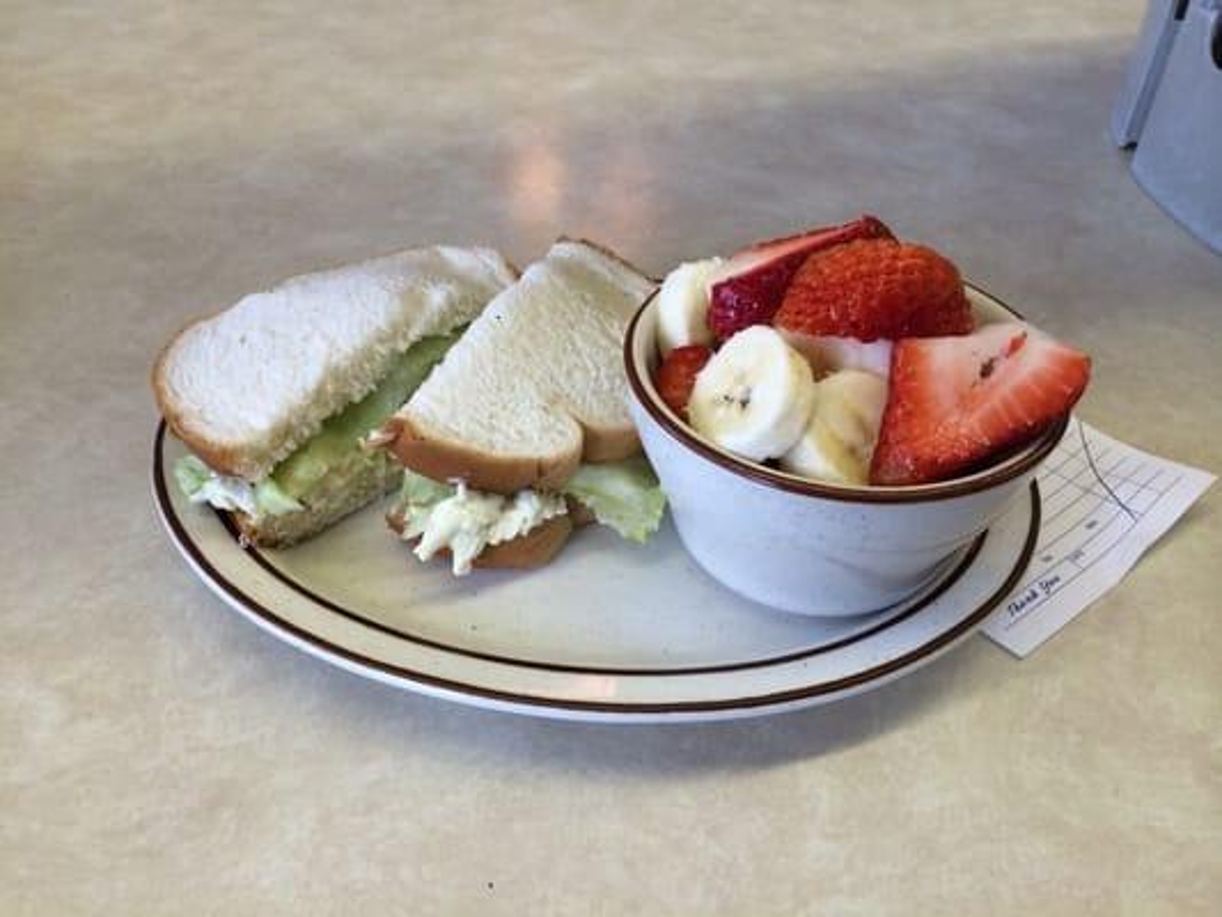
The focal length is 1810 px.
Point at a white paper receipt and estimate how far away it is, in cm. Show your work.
Pixel: (1090, 530)
Edge pixels: (1003, 645), (1147, 452)
Size in pixels = sqrt((1147 - 1003)^2 + (645 - 452)^2) = 241 px
Real size ≈ 7.3 cm
Depth = focal length * real size / size in pixels = 1810 * 7.3 / 241 = 54.8 cm
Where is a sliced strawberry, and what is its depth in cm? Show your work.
Pixel: (973, 400)
Edge pixels: (874, 448), (1078, 351)
Size in pixels = sqrt((1078 - 874)^2 + (448 - 351)^2) = 226 px
Real size ≈ 5.8 cm
Depth = focal length * real size / size in pixels = 1810 * 5.8 / 226 = 46.5 cm
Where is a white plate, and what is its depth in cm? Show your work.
Pixel: (581, 617)
Edge pixels: (189, 562), (952, 645)
Size in pixels = sqrt((952 - 189)^2 + (645 - 562)^2) = 768 px
Real size ≈ 20.8 cm
Depth = focal length * real size / size in pixels = 1810 * 20.8 / 768 = 49.0 cm
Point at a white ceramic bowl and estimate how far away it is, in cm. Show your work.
Pixel: (812, 516)
Edge pixels: (656, 471), (982, 530)
Size in pixels = sqrt((982 - 656)^2 + (530 - 471)^2) = 331 px
Real size ≈ 8.6 cm
Depth = focal length * real size / size in pixels = 1810 * 8.6 / 331 = 47.0 cm
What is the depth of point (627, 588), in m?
0.508
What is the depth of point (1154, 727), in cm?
48.9
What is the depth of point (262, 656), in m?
0.494
